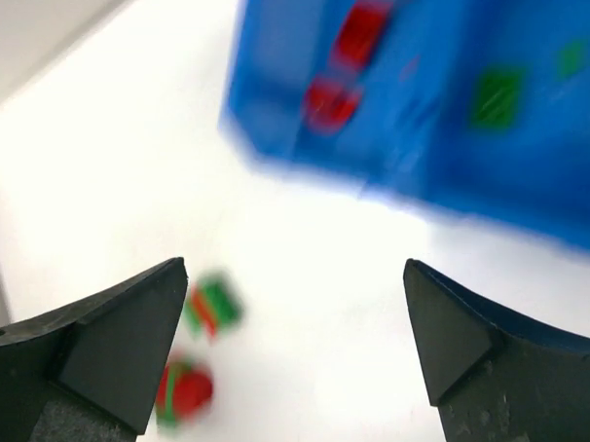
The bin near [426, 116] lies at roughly 23.5 centimeters from the camera.
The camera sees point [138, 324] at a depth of 11.1 centimeters.
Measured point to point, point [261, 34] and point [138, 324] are 26.7 centimeters apart.
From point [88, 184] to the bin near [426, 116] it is 51.6 centimeters.
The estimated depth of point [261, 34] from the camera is 30.6 centimeters.
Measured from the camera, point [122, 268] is 55.7 centimeters away.
